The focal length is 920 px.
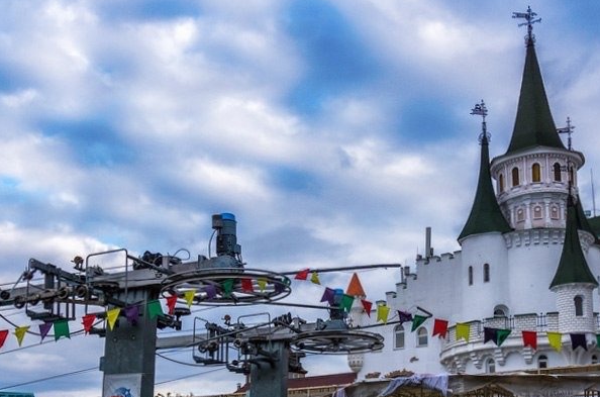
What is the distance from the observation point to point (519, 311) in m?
48.2

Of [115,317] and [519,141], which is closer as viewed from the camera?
[115,317]

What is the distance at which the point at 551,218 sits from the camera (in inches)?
1990

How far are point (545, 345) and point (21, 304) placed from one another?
32.2m

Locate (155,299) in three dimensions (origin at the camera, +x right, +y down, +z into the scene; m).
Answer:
(-3.06, 2.14, 19.58)

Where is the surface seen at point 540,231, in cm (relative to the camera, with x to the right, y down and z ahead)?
(1306, 180, 4949)

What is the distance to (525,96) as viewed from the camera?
55.1 meters

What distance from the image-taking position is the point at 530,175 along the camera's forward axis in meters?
52.0

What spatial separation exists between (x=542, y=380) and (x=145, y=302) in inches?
373

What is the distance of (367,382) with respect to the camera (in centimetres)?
2396

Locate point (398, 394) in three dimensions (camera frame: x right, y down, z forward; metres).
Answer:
(2.69, 5.35, 24.91)

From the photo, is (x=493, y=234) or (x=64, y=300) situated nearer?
(x=64, y=300)

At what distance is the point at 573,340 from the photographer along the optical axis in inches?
908

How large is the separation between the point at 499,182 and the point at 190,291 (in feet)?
123

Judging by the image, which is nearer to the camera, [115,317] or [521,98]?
[115,317]

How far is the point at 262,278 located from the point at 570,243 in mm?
32395

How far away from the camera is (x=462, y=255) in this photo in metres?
52.0

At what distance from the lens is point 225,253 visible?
19.1 m

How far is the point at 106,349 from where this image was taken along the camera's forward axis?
1965 cm

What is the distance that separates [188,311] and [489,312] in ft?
99.1

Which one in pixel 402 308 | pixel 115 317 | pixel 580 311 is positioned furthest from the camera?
pixel 402 308

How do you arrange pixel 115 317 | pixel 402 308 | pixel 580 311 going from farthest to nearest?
pixel 402 308, pixel 580 311, pixel 115 317

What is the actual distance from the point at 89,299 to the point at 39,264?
4.33 ft
